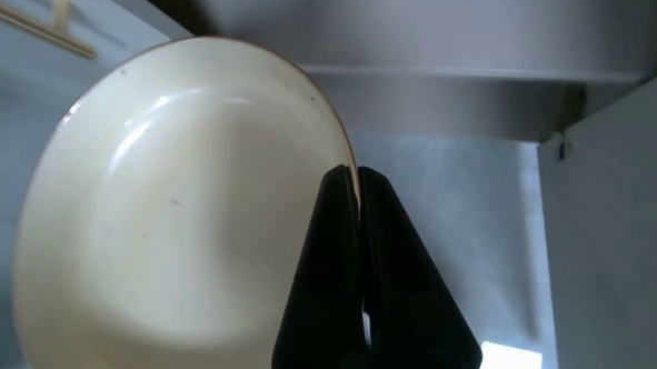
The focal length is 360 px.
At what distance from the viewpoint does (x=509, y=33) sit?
0.32m

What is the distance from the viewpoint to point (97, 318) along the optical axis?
0.514ft

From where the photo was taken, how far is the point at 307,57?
1.246ft

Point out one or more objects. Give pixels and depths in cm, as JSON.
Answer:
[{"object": "plate", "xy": [185, 212], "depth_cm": 16.8}]

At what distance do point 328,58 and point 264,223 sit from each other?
259 millimetres

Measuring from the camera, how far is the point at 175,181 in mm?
170

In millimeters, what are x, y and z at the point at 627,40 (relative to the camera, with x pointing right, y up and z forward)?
(241, 116, 294)

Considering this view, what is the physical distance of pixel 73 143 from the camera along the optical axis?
0.16m

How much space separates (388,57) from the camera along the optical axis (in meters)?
0.35

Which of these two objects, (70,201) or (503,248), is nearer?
(70,201)

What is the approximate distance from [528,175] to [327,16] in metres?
0.46

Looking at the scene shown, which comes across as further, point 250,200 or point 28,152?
point 28,152

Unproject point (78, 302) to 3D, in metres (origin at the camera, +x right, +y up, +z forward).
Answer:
(-0.108, -0.051, 0.156)

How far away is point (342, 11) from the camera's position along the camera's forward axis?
37.1 centimetres

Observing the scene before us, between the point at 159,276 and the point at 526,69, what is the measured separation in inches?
12.66

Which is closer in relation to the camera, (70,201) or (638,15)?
(70,201)

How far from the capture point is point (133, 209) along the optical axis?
169 millimetres

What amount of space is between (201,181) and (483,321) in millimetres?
643
